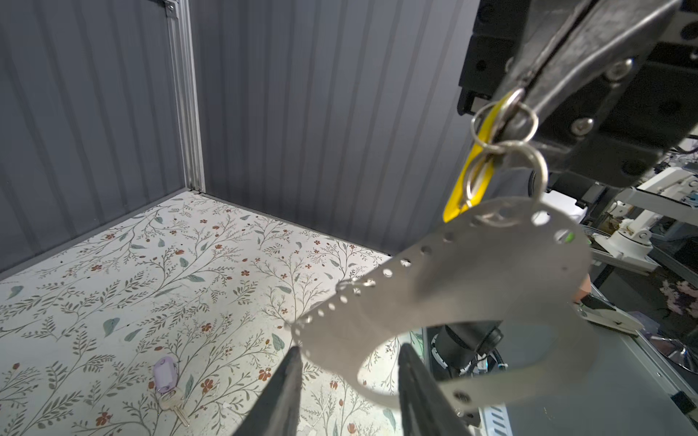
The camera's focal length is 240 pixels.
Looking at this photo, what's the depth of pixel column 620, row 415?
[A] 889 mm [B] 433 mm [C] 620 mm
B
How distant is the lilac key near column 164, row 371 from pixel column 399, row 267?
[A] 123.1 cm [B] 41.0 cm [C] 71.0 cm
B
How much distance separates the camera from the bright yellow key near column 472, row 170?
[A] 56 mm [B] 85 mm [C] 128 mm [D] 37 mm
B
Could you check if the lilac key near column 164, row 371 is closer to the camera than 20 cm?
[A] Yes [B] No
B
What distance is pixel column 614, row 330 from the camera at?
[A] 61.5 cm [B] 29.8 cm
A
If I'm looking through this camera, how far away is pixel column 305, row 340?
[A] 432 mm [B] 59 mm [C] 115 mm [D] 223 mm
C
